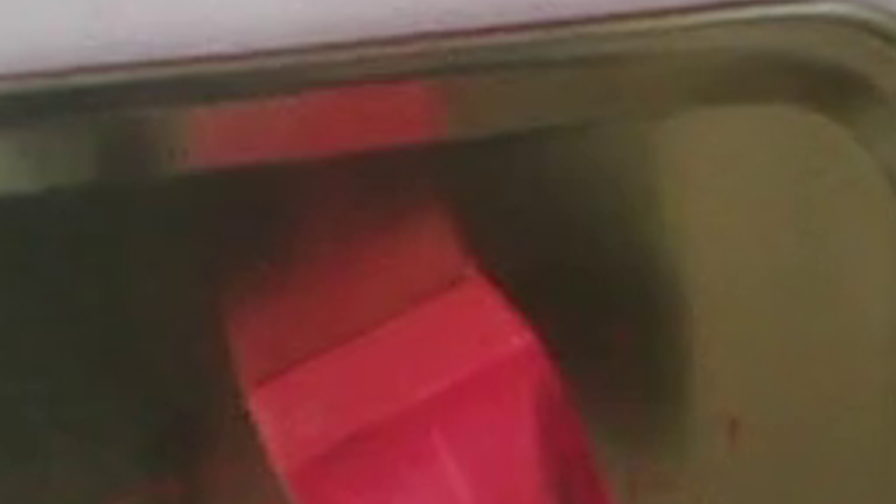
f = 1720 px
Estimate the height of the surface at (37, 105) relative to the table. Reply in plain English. Measured up from the table, the surface at (37, 105) is at 0.0 cm.
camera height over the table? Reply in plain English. The camera is 13.2 cm above the table.
